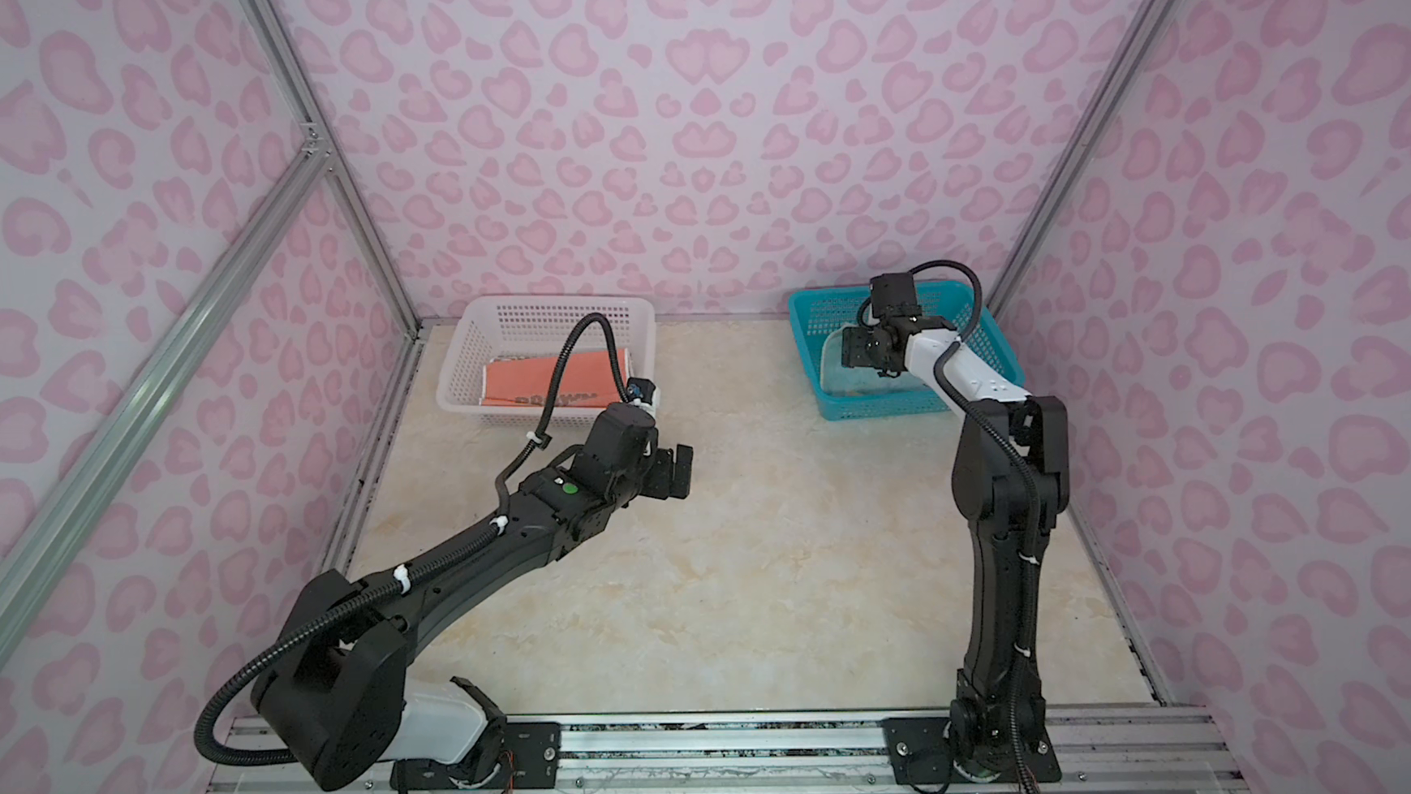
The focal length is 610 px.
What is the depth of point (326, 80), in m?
0.902
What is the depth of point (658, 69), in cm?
90.6
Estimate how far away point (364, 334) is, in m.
1.120
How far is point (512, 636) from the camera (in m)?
0.847
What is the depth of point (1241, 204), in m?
0.732
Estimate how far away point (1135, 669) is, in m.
0.820
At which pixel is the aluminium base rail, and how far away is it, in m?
(1109, 765), 0.743 m
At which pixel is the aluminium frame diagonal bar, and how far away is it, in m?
(310, 159), 0.904 m
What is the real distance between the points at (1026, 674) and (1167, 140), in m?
0.729
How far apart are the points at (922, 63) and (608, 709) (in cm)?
100.4
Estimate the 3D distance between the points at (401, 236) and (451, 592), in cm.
82.6
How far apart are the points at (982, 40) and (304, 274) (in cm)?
106.6
